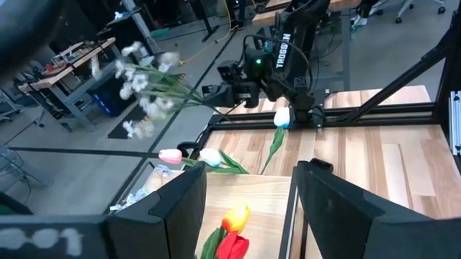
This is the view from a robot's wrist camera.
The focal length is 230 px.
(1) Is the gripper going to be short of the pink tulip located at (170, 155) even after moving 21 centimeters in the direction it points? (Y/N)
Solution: Y
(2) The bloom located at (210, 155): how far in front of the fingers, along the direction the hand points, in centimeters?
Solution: 35.6 centimeters.
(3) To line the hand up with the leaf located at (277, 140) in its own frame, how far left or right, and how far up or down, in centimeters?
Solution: The alignment correction needed for the leaf located at (277, 140) in the gripper's frame is 9.5 centimeters right and 15.0 centimeters down.
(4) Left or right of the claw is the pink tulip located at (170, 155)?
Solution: Left for the pink tulip located at (170, 155).
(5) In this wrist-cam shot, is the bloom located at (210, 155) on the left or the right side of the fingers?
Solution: Left.
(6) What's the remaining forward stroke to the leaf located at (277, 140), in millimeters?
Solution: That'd be 409 millimeters.
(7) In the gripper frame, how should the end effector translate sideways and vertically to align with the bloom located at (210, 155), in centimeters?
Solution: In gripper coordinates, pointing the fingers straight at the bloom located at (210, 155) calls for a shift of 5.7 centimeters left and 16.2 centimeters down.
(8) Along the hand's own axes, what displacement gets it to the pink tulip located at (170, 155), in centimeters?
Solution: Move the gripper 13.6 centimeters left, 15.1 centimeters down and 32.9 centimeters forward.
